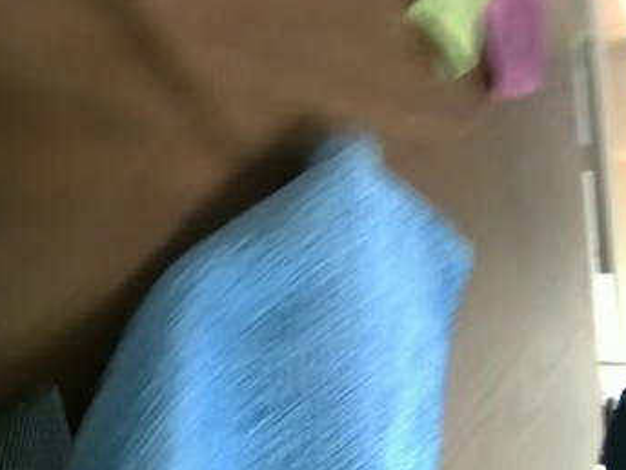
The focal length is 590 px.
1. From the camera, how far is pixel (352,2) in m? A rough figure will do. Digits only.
0.24
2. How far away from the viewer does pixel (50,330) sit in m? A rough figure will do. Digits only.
0.12
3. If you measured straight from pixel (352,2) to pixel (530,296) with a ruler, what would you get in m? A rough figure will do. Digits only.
0.35
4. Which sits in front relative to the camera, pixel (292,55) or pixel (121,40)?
pixel (121,40)
